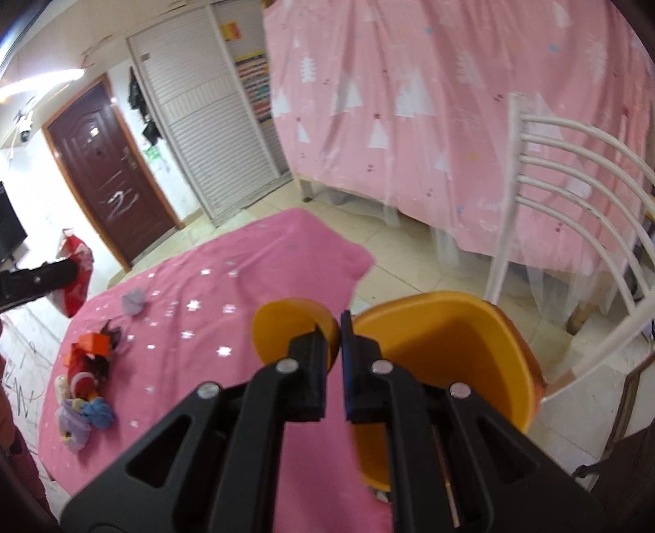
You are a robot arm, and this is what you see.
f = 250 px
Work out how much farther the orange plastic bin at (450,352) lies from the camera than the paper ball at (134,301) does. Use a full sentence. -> Along the optical axis, the orange plastic bin at (450,352) is offset behind the paper ball at (134,301) by 8.2 cm.
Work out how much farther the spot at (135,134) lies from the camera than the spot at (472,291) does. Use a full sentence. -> Along the optical axis, the spot at (135,134) is offset behind the spot at (472,291) by 73.0 cm.
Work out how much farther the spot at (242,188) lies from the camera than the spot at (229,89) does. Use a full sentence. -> Along the optical axis, the spot at (242,188) is offset behind the spot at (229,89) by 50.2 cm.
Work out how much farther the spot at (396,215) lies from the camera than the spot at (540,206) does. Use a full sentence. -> Along the optical axis, the spot at (396,215) is offset behind the spot at (540,206) by 89.6 cm.
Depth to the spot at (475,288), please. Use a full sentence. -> From where the picture was taken, the spot at (475,288) is about 98.9 cm away.
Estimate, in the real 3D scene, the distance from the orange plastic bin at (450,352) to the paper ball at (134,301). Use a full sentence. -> The Euclidean distance from the orange plastic bin at (450,352) to the paper ball at (134,301) measures 45.5 cm.
